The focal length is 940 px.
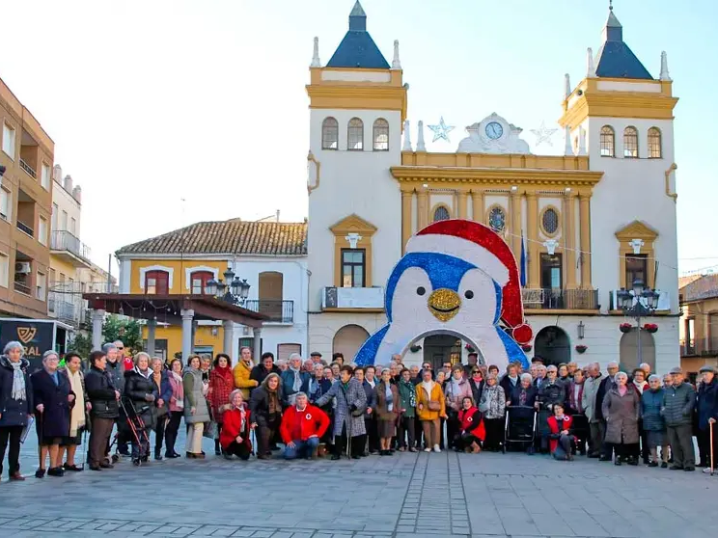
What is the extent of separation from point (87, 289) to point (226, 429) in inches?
1459

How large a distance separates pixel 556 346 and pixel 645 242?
210 inches

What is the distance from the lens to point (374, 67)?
3690 cm

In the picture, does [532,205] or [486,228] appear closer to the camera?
[486,228]

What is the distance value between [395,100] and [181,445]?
22135 mm

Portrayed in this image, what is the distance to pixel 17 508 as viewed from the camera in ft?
29.8

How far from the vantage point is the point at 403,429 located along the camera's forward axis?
16.9 meters

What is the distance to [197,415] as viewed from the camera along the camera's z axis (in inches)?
583

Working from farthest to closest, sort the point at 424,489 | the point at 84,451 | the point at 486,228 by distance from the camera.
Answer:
1. the point at 486,228
2. the point at 84,451
3. the point at 424,489

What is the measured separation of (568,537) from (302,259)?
3101cm

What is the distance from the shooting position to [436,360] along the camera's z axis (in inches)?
1450

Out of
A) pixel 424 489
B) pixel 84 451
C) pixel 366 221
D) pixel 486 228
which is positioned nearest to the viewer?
pixel 424 489

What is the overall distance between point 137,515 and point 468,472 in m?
5.55

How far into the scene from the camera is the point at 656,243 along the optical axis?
36.4 m

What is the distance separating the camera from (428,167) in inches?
1411

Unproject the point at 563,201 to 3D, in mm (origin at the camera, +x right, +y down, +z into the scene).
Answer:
(7968, -2656, 36487)

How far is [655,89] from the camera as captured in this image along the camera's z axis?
122ft

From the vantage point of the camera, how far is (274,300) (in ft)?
125

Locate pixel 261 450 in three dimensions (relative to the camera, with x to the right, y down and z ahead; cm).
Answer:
(-155, 288, 1487)

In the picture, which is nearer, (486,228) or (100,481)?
(100,481)

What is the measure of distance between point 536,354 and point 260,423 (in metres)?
22.8

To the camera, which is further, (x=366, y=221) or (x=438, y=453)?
(x=366, y=221)

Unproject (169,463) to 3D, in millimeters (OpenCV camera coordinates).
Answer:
(-2791, 2863, 13865)
